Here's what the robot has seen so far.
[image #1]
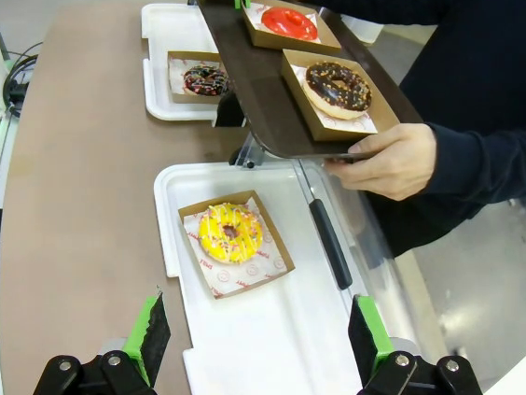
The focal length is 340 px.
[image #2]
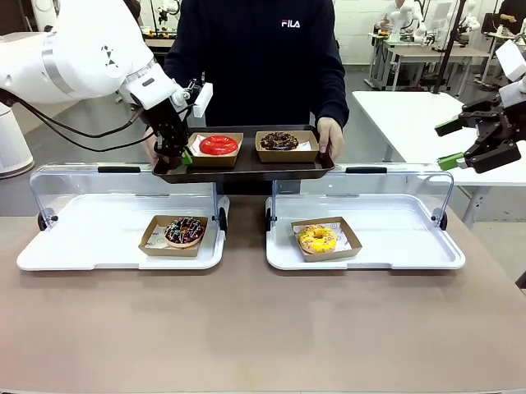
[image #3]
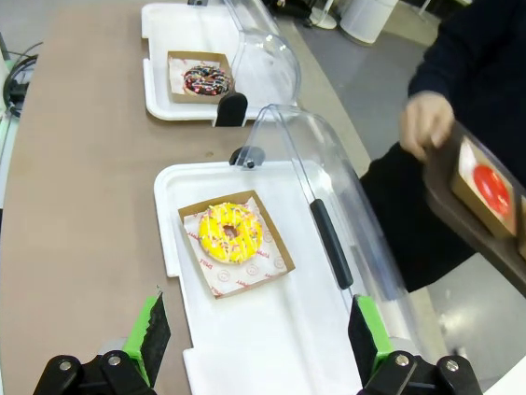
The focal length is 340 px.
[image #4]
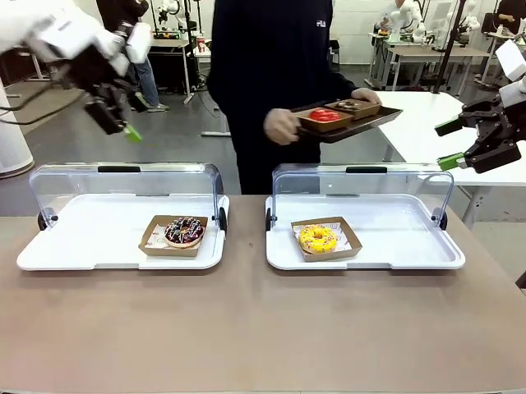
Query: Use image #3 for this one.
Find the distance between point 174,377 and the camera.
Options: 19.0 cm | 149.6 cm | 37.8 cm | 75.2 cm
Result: 37.8 cm
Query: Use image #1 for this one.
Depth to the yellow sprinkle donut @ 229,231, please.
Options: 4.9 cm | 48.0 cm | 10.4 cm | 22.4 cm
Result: 48.0 cm
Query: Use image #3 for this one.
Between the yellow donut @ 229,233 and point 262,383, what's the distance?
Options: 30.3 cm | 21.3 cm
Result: 21.3 cm
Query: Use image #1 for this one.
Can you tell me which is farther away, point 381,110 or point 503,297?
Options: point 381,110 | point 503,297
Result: point 503,297
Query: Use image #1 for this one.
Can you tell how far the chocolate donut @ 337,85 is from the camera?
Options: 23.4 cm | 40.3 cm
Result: 40.3 cm
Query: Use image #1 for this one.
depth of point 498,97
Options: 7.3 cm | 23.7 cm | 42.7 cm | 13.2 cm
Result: 42.7 cm
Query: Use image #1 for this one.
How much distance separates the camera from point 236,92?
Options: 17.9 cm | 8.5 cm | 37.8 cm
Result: 37.8 cm
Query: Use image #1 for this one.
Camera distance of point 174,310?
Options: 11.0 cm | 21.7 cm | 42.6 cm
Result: 42.6 cm
